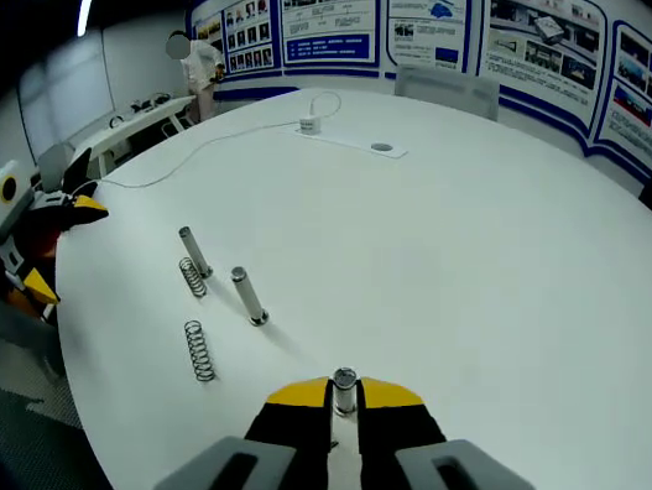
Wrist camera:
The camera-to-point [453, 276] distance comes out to 22.8 centimeters.
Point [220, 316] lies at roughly 21.2 centimeters from the camera.
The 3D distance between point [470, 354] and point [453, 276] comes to 8.2 centimeters.
